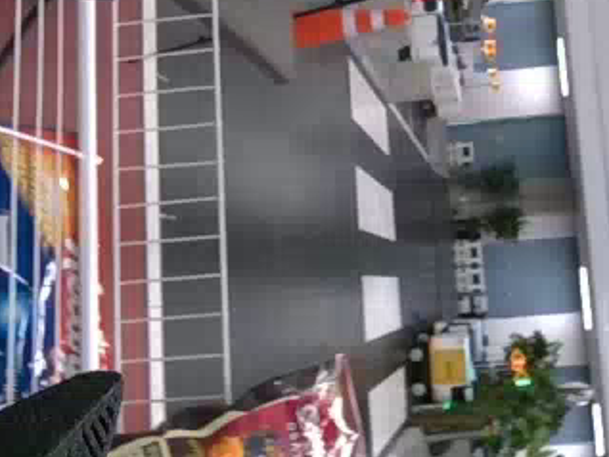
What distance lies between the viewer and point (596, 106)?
464 millimetres

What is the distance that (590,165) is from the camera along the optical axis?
1.517 ft

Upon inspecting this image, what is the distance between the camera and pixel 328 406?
50.5cm

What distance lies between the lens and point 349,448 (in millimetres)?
516

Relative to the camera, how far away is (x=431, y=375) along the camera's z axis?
684.7 cm

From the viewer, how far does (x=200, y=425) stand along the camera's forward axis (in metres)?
0.46

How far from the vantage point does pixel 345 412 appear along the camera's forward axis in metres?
0.52

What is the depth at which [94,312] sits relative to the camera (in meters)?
0.55

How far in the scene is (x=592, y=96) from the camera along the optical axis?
18.30 inches
